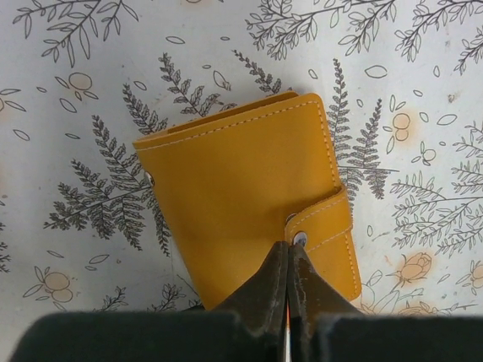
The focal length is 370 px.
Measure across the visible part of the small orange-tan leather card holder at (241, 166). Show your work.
Real span ≈ 7.8 cm
Edges: (174, 240), (344, 188)
Apparent span = sqrt((344 - 174)^2 + (240 - 188)^2) = 178 px
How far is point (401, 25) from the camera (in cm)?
16.0
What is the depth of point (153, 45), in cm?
14.2
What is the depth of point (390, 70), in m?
0.165
